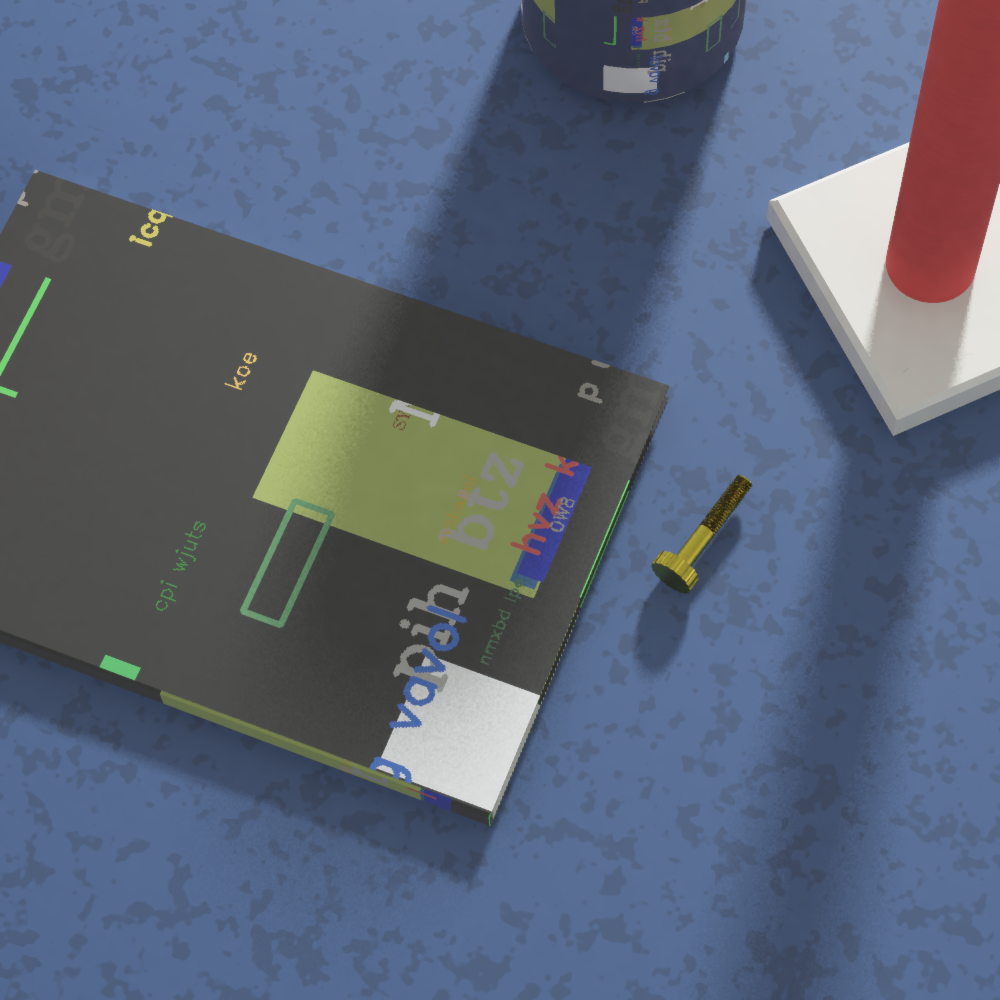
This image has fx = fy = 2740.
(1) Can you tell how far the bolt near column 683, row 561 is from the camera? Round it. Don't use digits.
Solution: eighty-two centimetres
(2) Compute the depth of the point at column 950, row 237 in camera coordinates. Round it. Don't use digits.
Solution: eighty-two centimetres
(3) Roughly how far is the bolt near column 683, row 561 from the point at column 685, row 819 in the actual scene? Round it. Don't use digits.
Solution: eight centimetres
